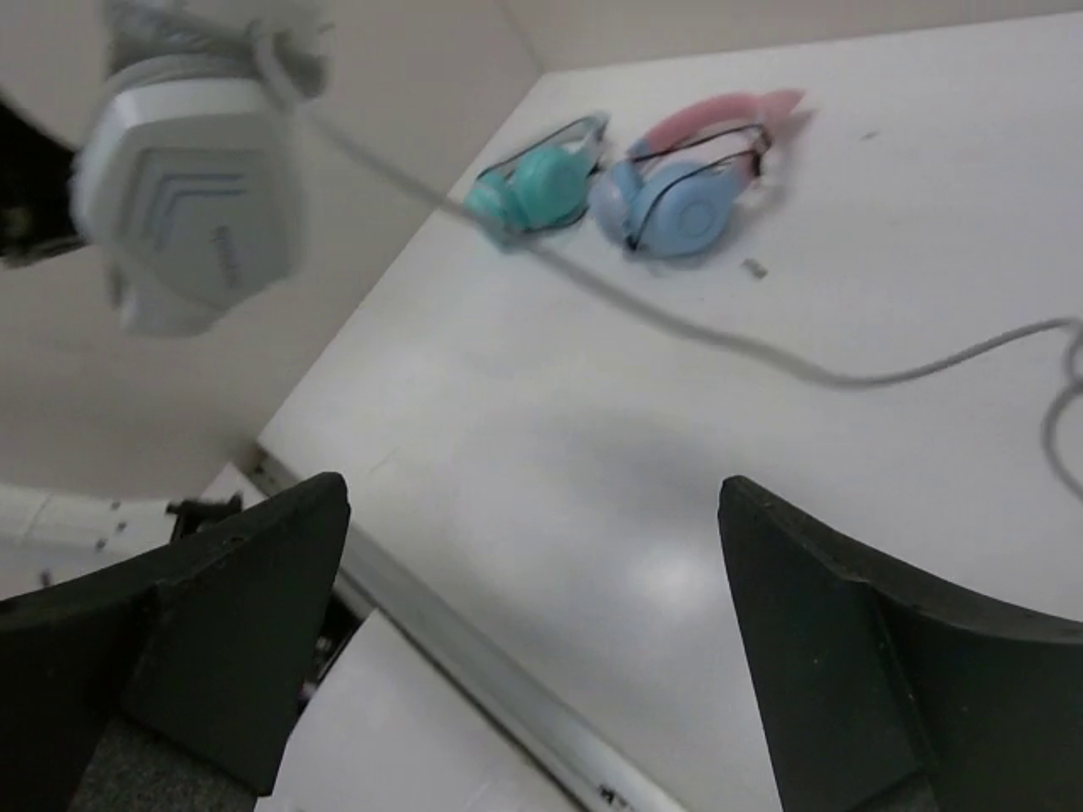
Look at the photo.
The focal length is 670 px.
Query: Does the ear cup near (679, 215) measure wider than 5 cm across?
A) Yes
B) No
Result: A
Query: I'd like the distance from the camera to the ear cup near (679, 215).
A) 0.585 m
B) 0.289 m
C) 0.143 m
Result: A
